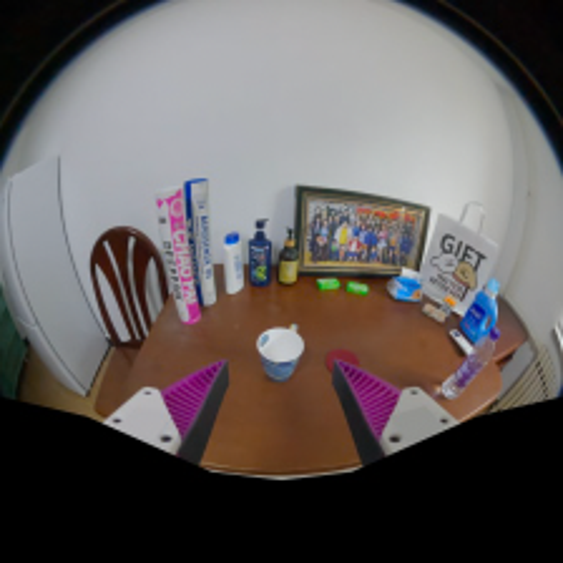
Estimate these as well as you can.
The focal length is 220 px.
(1) distance camera the spot at pixel x=365, y=358
Tell me briefly.
Solution: Somewhere near 537 mm.
(2) How distant is the spot at pixel x=466, y=250 from the spot at pixel x=217, y=104? Tell me briefly.
Solution: Roughly 1086 mm in a straight line.
(3) How far is the spot at pixel x=182, y=267 from the spot at pixel x=335, y=126? Tell me briefly.
Solution: 726 mm or so.
(4) So how far away from us is the spot at pixel x=252, y=338 in this picture? Tell me briefly.
Solution: Looks like 583 mm.
(5) For this image, determine the depth of the spot at pixel x=182, y=267. Tell me briefly.
Solution: Its depth is about 509 mm.
(6) Out of the spot at pixel x=466, y=250 and the spot at pixel x=403, y=262, which one is the farther away? Tell me briefly.
Solution: It would be the spot at pixel x=403, y=262.
